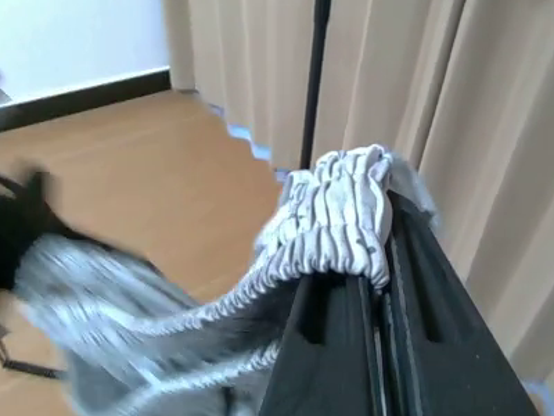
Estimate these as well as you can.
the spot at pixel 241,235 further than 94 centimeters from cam Yes
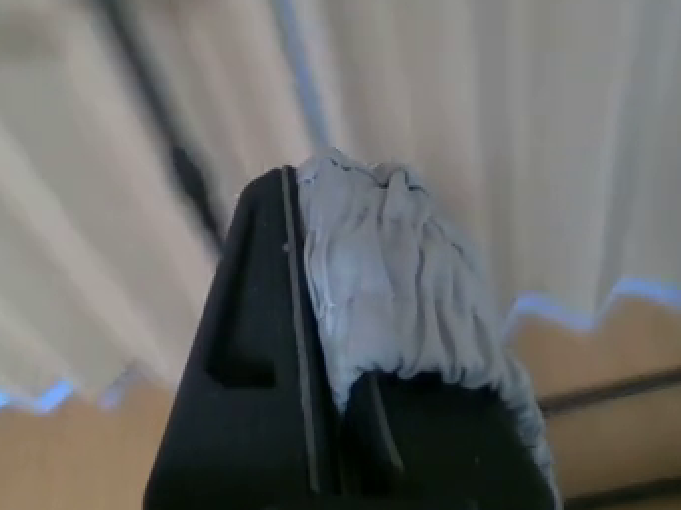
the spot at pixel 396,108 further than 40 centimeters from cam Yes
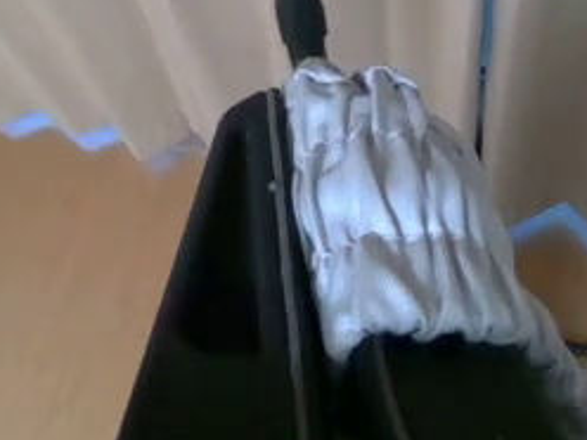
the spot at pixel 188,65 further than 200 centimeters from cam No
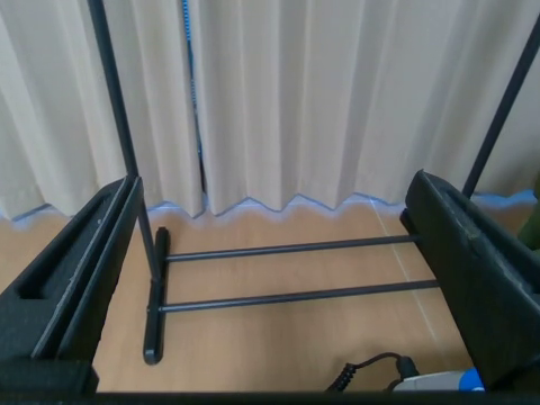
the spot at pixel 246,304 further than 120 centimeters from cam No
